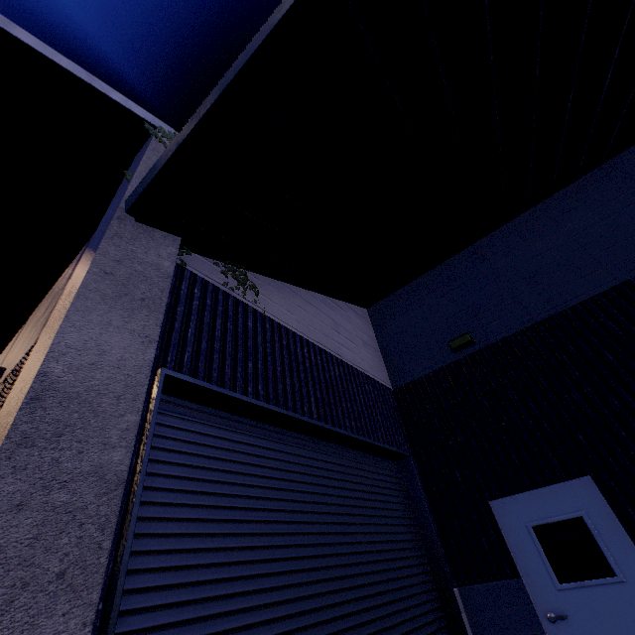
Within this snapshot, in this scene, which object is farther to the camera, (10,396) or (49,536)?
(10,396)

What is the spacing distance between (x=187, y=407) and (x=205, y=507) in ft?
3.08

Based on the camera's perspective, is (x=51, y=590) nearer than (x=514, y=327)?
Yes

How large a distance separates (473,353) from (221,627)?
588cm

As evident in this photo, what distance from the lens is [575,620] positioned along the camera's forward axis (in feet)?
13.8

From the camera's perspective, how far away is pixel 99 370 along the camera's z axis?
232cm

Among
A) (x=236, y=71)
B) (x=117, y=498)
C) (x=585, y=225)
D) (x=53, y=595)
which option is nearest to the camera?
(x=53, y=595)

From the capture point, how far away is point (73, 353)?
224cm

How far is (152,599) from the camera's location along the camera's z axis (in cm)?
219

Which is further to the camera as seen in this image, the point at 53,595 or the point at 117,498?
the point at 117,498

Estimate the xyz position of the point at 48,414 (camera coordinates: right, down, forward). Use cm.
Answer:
(-166, 60, 195)

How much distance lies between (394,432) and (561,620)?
3211 millimetres

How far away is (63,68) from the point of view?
387 cm

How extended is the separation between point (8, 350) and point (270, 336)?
22.2ft

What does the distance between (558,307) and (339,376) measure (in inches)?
167

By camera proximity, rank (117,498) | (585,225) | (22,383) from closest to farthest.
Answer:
1. (117,498)
2. (22,383)
3. (585,225)

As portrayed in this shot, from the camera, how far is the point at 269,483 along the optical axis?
3.47 metres

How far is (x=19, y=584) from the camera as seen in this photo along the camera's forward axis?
1.53 m

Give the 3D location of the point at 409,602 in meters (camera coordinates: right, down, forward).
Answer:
(1.23, 3.83, 4.27)

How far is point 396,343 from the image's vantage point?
7.79 meters

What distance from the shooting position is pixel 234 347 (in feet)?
12.7

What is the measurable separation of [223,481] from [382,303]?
6504mm

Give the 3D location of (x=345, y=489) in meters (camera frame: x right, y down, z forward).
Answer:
(0.40, 2.41, 4.44)
